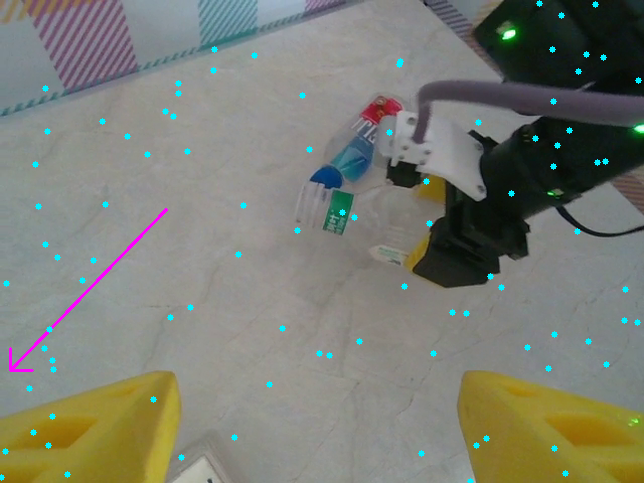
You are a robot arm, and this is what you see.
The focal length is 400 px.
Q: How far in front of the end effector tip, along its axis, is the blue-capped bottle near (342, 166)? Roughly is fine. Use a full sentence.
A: Counting only the direction the gripper points, the blue-capped bottle near (342, 166) is ahead of the jaw tips by 36 centimetres.
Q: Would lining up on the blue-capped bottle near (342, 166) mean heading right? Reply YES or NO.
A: YES
